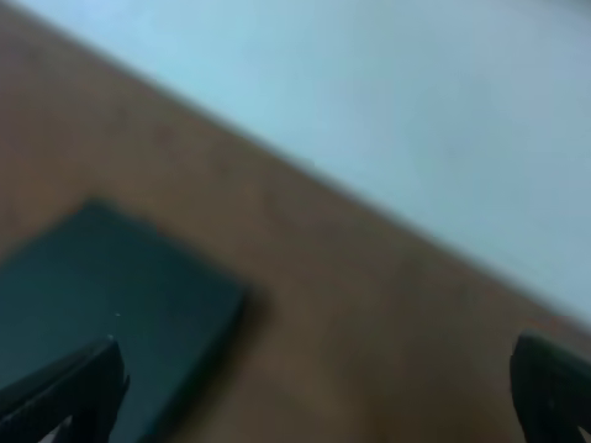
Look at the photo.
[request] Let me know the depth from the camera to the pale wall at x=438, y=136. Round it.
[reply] Around 0.58 meters.
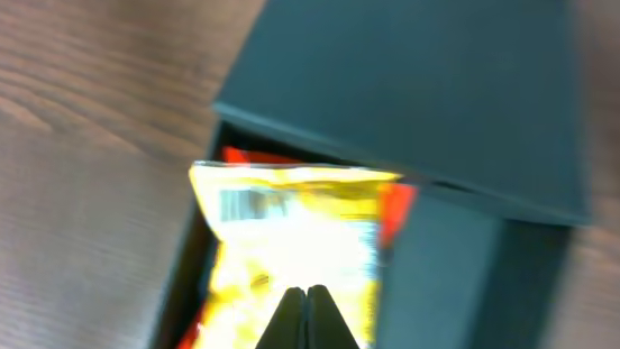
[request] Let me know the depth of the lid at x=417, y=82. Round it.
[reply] Around 0.20 meters.
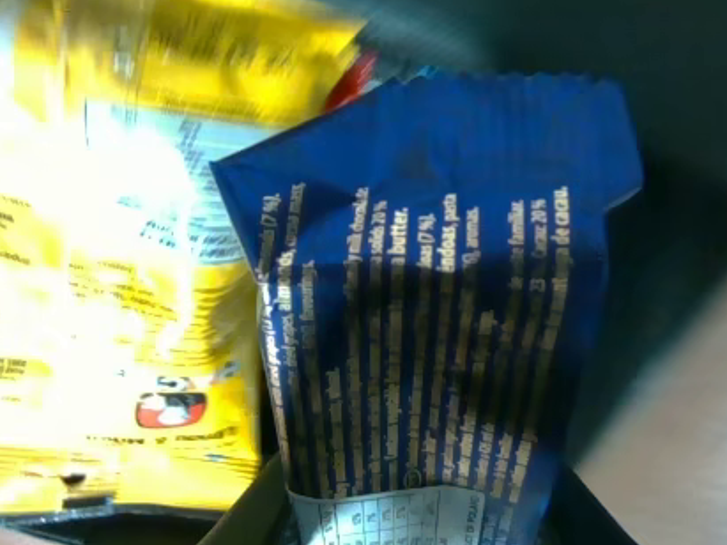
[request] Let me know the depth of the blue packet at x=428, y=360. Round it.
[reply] Around 0.06 meters.
